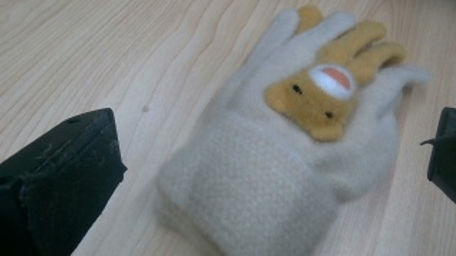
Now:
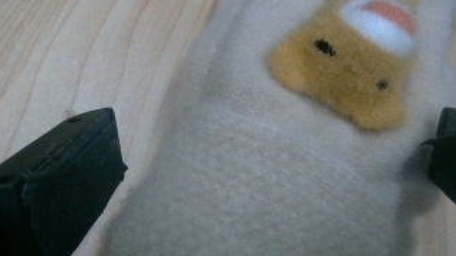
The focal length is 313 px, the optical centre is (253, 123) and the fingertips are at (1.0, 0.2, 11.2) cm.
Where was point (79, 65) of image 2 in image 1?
[156, 81]
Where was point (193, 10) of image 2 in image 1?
[233, 58]
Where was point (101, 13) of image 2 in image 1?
[175, 51]
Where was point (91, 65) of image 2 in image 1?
[163, 82]
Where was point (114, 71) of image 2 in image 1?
[176, 88]
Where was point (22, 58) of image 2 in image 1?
[124, 71]
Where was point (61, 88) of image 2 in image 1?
[143, 93]
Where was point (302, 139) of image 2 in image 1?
[274, 136]
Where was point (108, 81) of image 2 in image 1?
[172, 93]
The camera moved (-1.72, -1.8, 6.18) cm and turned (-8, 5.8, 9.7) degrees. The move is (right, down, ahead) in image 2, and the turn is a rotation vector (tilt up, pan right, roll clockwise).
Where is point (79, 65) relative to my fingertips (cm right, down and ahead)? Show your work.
Same point in image 1: (156, 81)
Lens distortion: small
With the camera's turn undone = (156, 81) rotated by (8, -5.8, -9.7) degrees = (107, 54)
Disparity in x = 107 − 79 = 28 px
Pixels from centre = 107 − 253 = -146 px
Depth = (focal length × move right − pixels from centre × move ahead) / disparity = (313 × (-1.72) − (-146) × 6.18) / 28 = (-538.36 − (-902.28)) / 28 = 363.92 / 28 = 13.0 cm
Right of the camera = (x − centre x) × depth / focal length = (79 − 253) × 13.0 / 313 = -7.2 cm
Down from the camera = (y − centre y) × depth / focal length = (65 − 123) × 13.0 / 313 = -2.4 cm
From the fingertips = (right, down, depth) − fingertips = (-7.2, -2.4, 13.0) − (1.0, 0.2, 11.2) = (-8.2, -2.6, 1.8) cm
If I closed now, would that point be between the fingertips? no
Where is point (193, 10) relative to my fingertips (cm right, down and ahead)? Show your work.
Same point in image 1: (233, 58)
Lens distortion: small
With the camera's turn undone = (233, 58) rotated by (8, -5.8, -9.7) degrees = (184, 17)
Disparity in x = 184 − 193 = -9 px, too small to triangulate
Depth ≈ 14.7 cm
Right of the camera = (x − centre x) × depth / focal length = (193 − 253) × 14.7 / 313 = -2.8 cm
Down from the camera = (y − centre y) × depth / focal length = (10 − 123) × 14.7 / 313 = -5.3 cm
From the fingertips = (right, down, depth) − fingertips = (-2.8, -5.3, 14.7) − (1.0, 0.2, 11.2) = (-3.8, -5.5, 3.5) cm
If I closed now, would that point be between the fingertips? no
